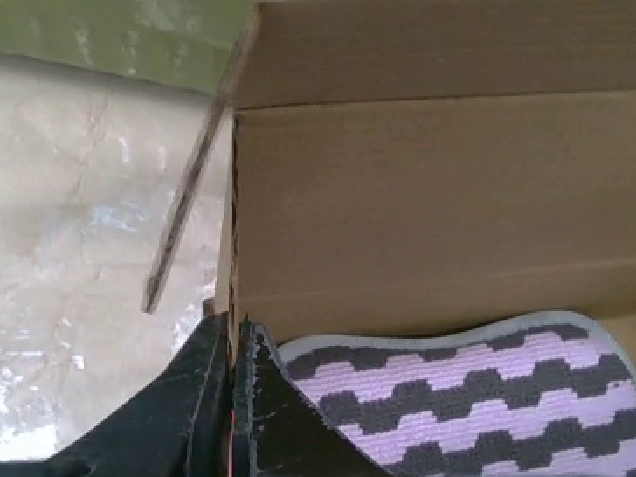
camera to the surface at column 324, row 156 distance pls
(Unit: centimeters) Answer in a sentence. Answer: Its depth is about 15 cm.
What is the depth value of the surface at column 551, row 140 (centimeters)? Answer in a sentence. Answer: The surface at column 551, row 140 sits about 16 cm away.
Report the depth value at the surface at column 51, row 329. (Unit: centimeters) Answer in a sentence. Answer: Its depth is about 25 cm.
Please report the distance between the lens and the surface at column 413, row 470. (Unit: centimeters) Tell me briefly. Answer: 22 cm or so.
What's the depth to the surface at column 575, row 334 (centimeters)? Answer in a sentence. Answer: I'd estimate 25 cm.
